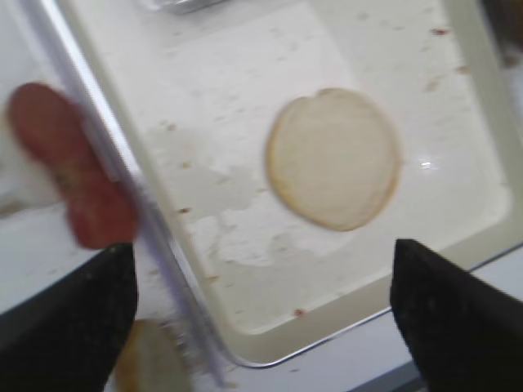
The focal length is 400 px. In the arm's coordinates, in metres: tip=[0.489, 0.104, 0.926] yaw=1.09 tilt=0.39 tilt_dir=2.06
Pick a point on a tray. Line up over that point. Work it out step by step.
Tray: at (458, 238)
Going straight down, the gripper lands at: (212, 208)
Gap right in the image ≈ 0.180 m
Gap up in the image ≈ -0.028 m
Image right, in the arm's axes = (cos(yaw), sin(yaw)) = (cos(1.09), sin(1.09)) = (0.462, 0.887)
Image up, in the arm's axes = (-sin(yaw), cos(yaw)) = (-0.887, 0.462)
Move = gap right × image right + gap up × image up = 0.180 × (0.462, 0.887) + (-0.028) × (-0.887, 0.462) = (0.108, 0.147) m
New position = tip + move = (0.489, 0.104) + (0.108, 0.147) = (0.597, 0.251) m
Distance to move = √(0.108² + 0.147²) = 0.182 m
Lined up to begin with (within 0.02 m)? 0.182 ≥ 0.02, so no
